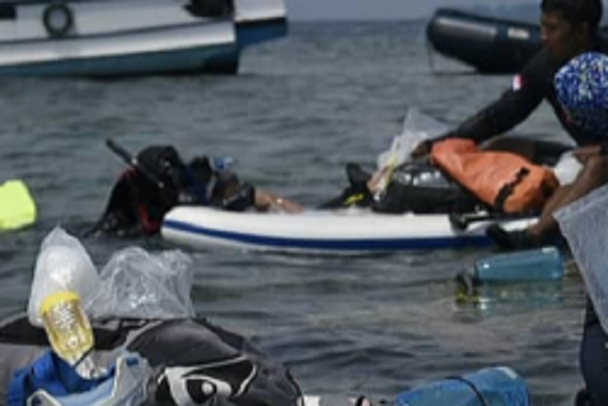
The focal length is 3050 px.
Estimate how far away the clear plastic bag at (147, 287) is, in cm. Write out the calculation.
Opposite edges: (87, 306), (194, 306)
Actual span ≈ 29.2 cm
Apparent span = 194 - 87 = 107 px
Distance = focal length × actual span / apparent span = 3050 × 29.2 / 107 = 832.3 cm
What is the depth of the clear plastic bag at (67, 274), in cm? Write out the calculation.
Opposite edges: (59, 226), (41, 326)
Actual span ≈ 25.7 cm
Apparent span = √((59 - 41)² + (326 - 226)²) = 102 px
Distance = focal length × actual span / apparent span = 3050 × 25.7 / 102 = 768.5 cm
